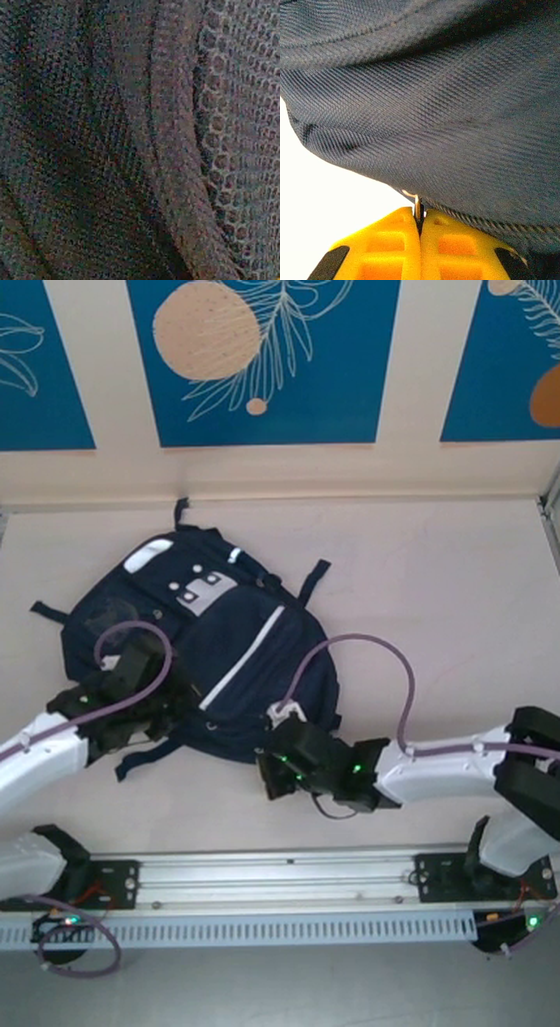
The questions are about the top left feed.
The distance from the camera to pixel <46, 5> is 89 mm.
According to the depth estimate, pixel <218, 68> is 67 mm from the camera.
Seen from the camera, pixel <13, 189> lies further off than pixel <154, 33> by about 21 mm.
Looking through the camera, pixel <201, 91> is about 67 mm away.
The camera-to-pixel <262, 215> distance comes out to 77 mm.
